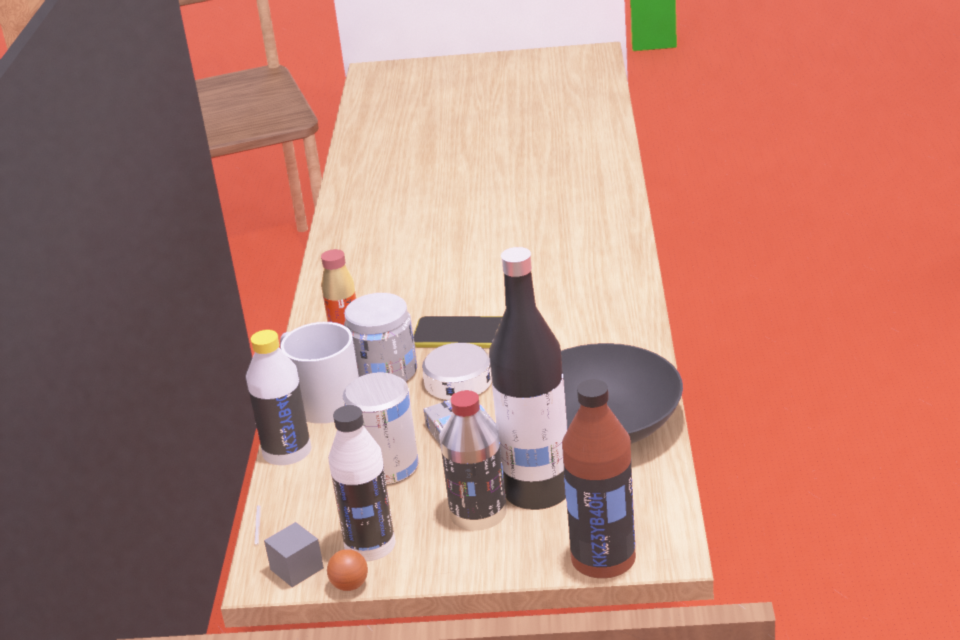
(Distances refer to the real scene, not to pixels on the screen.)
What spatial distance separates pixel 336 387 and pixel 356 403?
148 millimetres

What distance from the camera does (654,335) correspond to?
191.0cm

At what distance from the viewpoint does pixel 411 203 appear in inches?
90.06

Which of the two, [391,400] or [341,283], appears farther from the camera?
[341,283]

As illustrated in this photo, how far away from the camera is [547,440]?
62.58 inches

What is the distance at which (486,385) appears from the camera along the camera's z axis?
6.012 ft

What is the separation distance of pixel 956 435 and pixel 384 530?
5.575 feet

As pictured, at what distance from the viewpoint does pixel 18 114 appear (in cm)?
190.2

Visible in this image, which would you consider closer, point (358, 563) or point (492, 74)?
point (358, 563)

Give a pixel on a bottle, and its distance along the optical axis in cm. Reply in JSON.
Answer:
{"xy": [598, 487], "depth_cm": 146.9}

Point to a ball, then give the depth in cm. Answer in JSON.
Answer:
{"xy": [347, 570], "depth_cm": 152.6}

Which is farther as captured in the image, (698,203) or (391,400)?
(698,203)

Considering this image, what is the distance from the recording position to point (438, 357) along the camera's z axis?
184.9 cm

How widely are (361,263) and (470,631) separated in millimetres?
1079

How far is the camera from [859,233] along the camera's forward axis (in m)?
3.63

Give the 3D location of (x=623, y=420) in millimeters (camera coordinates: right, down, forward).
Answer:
(169, 118, 1754)

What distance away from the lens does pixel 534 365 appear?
1537mm

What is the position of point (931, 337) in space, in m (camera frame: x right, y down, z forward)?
(0.976, 0.038, 3.221)

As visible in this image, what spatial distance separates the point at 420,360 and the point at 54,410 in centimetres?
48.9
